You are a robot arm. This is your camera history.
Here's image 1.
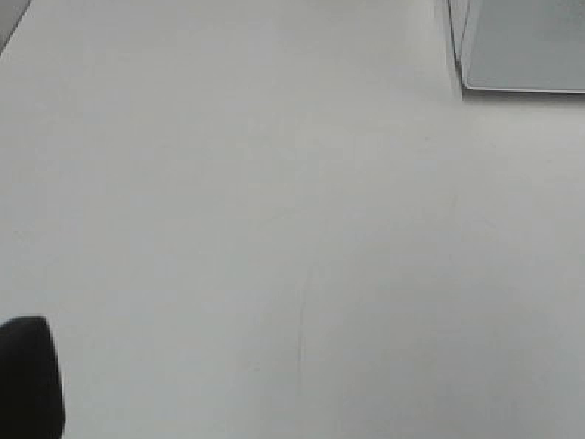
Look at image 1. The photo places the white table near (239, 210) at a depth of 18.5 in.
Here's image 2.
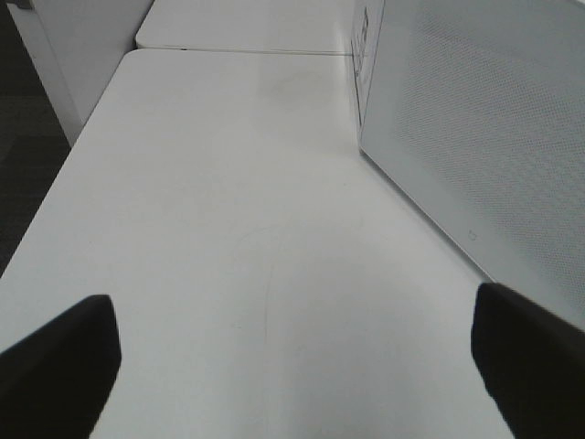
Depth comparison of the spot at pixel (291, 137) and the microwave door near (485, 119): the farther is the spot at pixel (291, 137).
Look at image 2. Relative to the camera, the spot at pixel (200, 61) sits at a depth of 26.7 in.
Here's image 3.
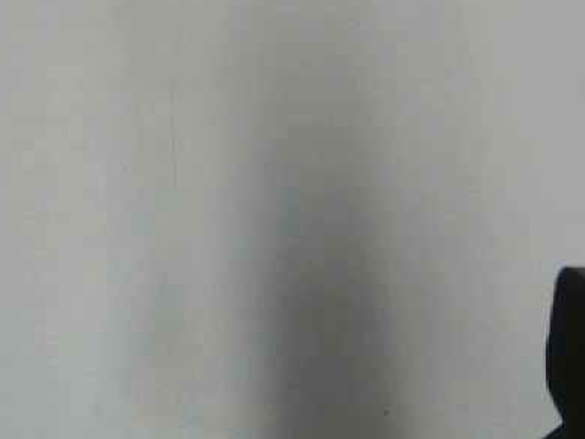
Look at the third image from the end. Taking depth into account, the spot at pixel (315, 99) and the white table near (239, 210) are 4.5 in apart.
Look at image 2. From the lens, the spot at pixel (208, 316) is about 15.7 in away.
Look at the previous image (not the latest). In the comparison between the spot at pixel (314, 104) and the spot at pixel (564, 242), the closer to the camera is the spot at pixel (564, 242).
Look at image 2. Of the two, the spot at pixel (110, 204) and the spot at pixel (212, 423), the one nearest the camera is the spot at pixel (212, 423).
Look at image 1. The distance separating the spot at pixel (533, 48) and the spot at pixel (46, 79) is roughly 14.0 in.
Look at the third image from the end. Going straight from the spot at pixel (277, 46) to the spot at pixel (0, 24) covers 8.4 in.
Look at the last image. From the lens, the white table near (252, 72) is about 13.6 in away.
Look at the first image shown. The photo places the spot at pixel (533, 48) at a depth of 18.9 in.
